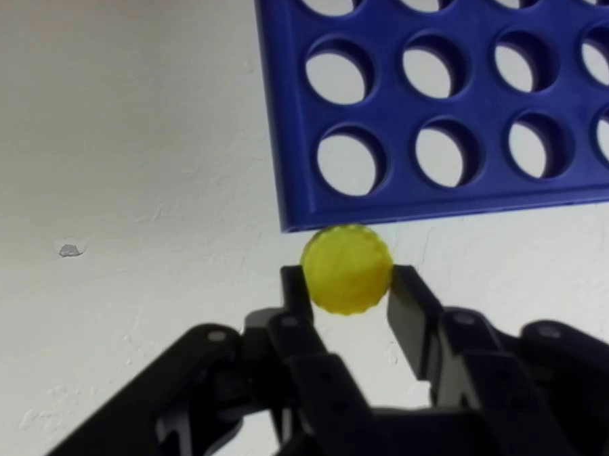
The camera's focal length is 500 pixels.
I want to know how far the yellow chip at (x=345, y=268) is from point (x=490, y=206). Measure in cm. 5.7 cm
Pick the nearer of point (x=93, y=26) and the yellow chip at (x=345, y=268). the yellow chip at (x=345, y=268)
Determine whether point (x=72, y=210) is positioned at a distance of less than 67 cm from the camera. yes
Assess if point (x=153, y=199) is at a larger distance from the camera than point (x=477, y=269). no
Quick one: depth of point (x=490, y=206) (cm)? 17.9 cm
